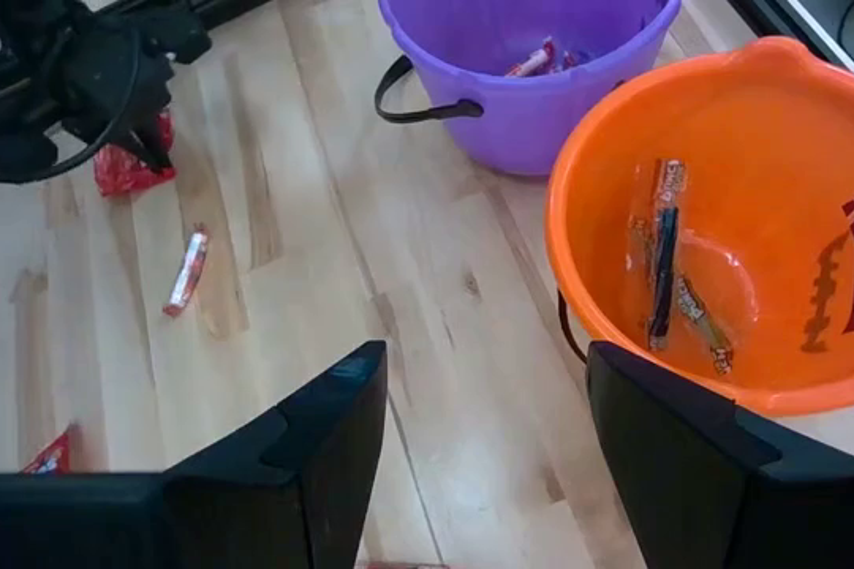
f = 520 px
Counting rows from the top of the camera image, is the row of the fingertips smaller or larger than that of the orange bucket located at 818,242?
larger
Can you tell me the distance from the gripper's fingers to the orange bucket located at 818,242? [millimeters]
approximately 256 mm
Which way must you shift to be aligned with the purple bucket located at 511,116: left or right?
right
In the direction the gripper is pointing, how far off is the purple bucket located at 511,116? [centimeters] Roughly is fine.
approximately 21 cm
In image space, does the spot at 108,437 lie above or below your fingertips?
below
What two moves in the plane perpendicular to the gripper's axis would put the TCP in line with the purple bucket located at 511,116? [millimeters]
right by 23 mm and up by 41 mm
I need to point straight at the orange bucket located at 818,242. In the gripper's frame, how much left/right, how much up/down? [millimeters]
right by 189 mm and down by 22 mm
